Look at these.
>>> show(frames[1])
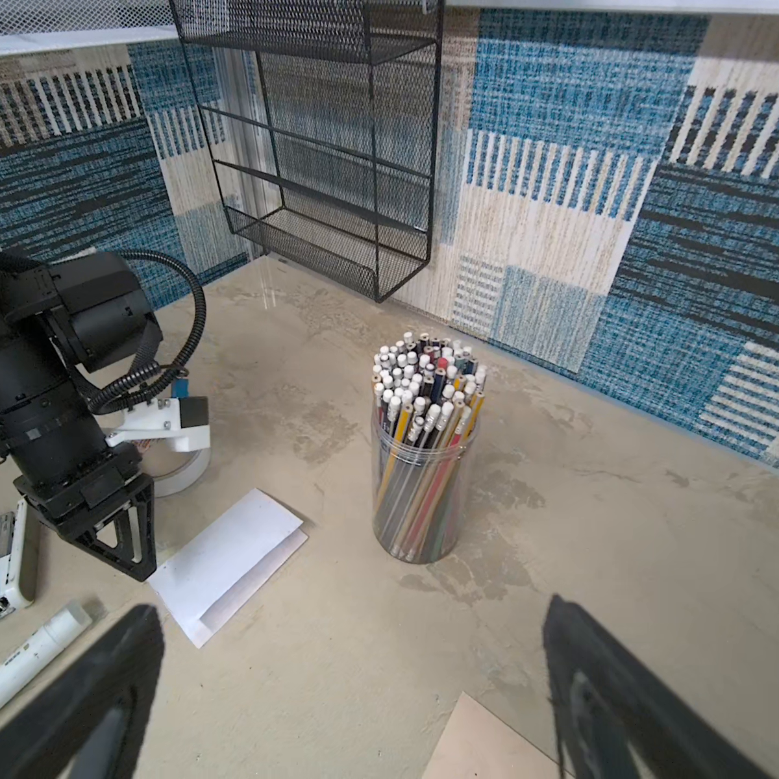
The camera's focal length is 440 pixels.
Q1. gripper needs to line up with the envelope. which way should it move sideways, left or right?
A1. left

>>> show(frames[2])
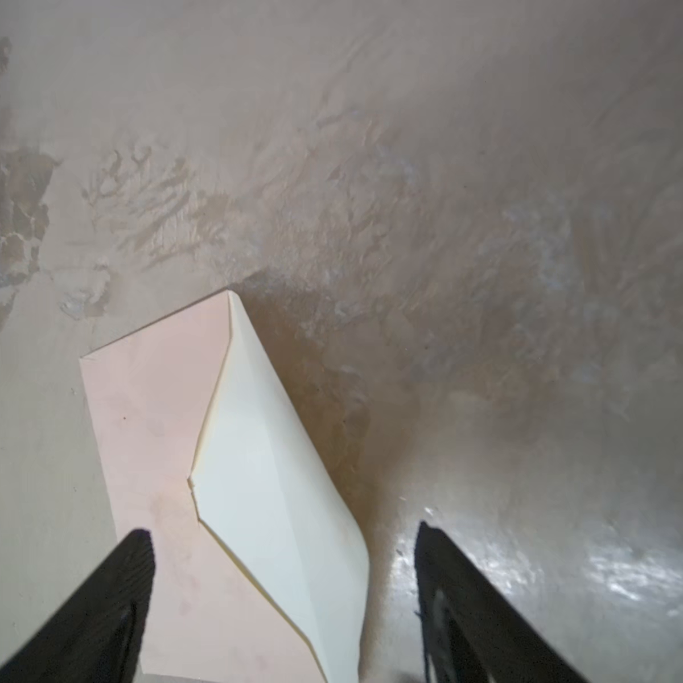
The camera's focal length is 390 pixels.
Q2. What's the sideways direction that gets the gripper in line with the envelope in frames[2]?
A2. left

